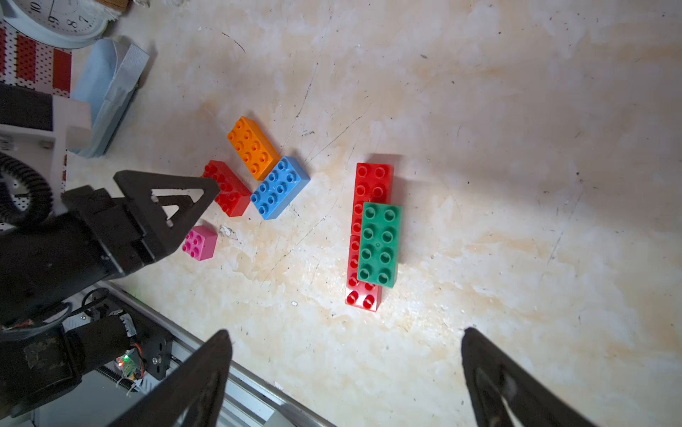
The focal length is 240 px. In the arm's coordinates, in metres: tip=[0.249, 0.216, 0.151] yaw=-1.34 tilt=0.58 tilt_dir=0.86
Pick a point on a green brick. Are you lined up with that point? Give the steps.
Green brick: pixel (379, 243)
Where the gripper would land: (392, 276)
Offset right in the picture ≈ -0.010 m
Offset up in the picture ≈ 0.025 m
Picture right, in the arm's axes = (cos(yaw), sin(yaw)) = (cos(-1.34), sin(-1.34)) = (0.229, -0.973)
Picture up, in the arm's axes = (-sin(yaw), cos(yaw)) = (0.973, 0.229)
Move = offset right × picture right + offset up × picture up = -0.010 × (0.229, -0.973) + 0.025 × (0.973, 0.229) = (0.022, 0.015) m
New position = tip + move = (0.249, 0.216) + (0.022, 0.015) = (0.271, 0.231) m
Length of the move = √(0.022² + 0.015²) = 0.027 m
Lined up (within 0.02 m)? 0.027 ≥ 0.02, so no
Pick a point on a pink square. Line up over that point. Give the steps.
Pink square: pixel (199, 242)
Where the gripper would land: (392, 276)
Offset right in the picture ≈ -0.246 m
Offset up in the picture ≈ 0.010 m
Picture right, in the arm's axes = (cos(yaw), sin(yaw)) = (cos(-1.34), sin(-1.34)) = (0.229, -0.973)
Picture up, in the arm's axes = (-sin(yaw), cos(yaw)) = (0.973, 0.229)
Move = offset right × picture right + offset up × picture up = -0.246 × (0.229, -0.973) + 0.010 × (0.973, 0.229) = (-0.047, 0.242) m
New position = tip + move = (0.249, 0.216) + (-0.047, 0.242) = (0.202, 0.458) m
Length of the move = √((-0.047)² + 0.242²) = 0.247 m
Already lined up (within 0.02 m)? 0.247 ≥ 0.02, so no
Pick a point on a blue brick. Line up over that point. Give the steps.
Blue brick: pixel (280, 186)
Where the gripper would land: (392, 276)
Offset right in the picture ≈ -0.122 m
Offset up in the picture ≈ 0.073 m
Picture right, in the arm's axes = (cos(yaw), sin(yaw)) = (cos(-1.34), sin(-1.34)) = (0.229, -0.973)
Picture up, in the arm's axes = (-sin(yaw), cos(yaw)) = (0.973, 0.229)
Move = offset right × picture right + offset up × picture up = -0.122 × (0.229, -0.973) + 0.073 × (0.973, 0.229) = (0.043, 0.135) m
New position = tip + move = (0.249, 0.216) + (0.043, 0.135) = (0.292, 0.351) m
Length of the move = √(0.043² + 0.135²) = 0.142 m
Already lined up (within 0.02 m)? 0.142 ≥ 0.02, so no
